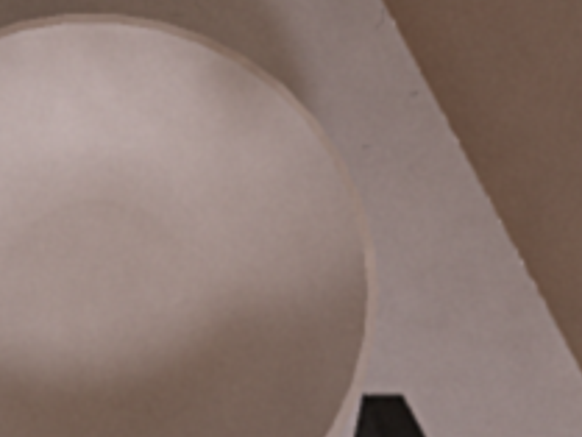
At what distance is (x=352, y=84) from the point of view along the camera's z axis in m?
0.266

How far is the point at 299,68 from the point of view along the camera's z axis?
0.263 meters

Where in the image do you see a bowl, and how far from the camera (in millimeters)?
(96, 290), 220 millimeters

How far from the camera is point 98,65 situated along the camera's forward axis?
0.708 ft

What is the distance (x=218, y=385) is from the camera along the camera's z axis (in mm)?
218

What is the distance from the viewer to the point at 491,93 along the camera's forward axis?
1.962 feet

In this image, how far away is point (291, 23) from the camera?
10.53 inches

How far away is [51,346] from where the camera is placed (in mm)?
212
